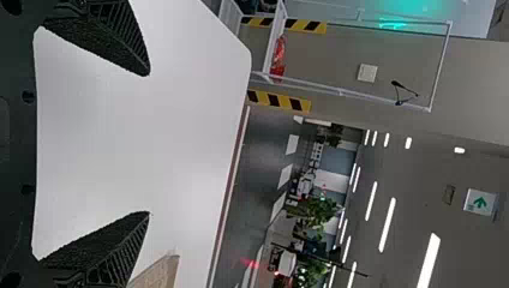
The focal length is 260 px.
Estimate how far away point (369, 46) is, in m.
1.967
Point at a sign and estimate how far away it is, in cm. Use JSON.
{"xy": [481, 201], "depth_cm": 253.0}
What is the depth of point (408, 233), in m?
4.666
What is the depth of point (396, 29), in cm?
194.7
